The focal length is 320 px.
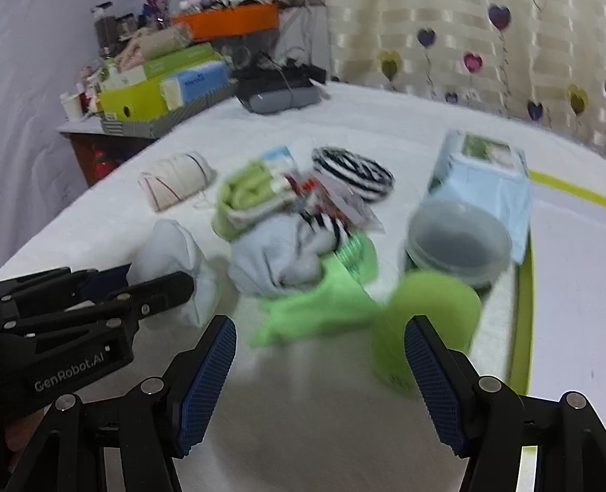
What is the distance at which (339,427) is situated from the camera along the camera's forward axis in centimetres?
15.8

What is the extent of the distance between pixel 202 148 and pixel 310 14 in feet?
1.987

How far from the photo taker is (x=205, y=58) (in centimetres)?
62.4

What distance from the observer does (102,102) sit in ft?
1.842

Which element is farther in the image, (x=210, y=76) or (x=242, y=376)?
(x=210, y=76)

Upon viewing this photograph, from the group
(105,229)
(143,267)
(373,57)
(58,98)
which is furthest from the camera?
(58,98)

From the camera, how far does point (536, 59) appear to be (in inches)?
17.86

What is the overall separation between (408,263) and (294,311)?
3.08 inches

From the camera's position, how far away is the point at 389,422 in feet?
0.510

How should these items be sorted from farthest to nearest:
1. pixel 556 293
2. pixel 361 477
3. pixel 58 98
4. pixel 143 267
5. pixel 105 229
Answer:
pixel 58 98
pixel 105 229
pixel 556 293
pixel 143 267
pixel 361 477

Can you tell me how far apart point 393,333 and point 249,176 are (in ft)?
0.394

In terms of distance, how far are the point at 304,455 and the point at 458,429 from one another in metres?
0.115

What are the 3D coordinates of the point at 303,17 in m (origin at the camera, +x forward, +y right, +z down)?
(0.737, -0.007, -0.644)

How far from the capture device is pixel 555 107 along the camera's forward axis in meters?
0.512

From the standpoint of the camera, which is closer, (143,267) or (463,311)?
(463,311)

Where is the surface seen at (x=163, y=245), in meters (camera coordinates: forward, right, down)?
(0.172, -0.081, 0.000)

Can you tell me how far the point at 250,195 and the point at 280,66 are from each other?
0.434 meters

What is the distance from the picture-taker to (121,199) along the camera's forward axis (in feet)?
1.168

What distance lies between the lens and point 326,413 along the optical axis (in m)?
0.164

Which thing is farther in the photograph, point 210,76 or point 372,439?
point 210,76

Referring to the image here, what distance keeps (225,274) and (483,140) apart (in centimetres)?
26.7

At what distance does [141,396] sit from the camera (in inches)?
2.72

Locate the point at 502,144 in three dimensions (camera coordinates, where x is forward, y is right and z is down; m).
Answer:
(0.260, 0.196, -0.101)
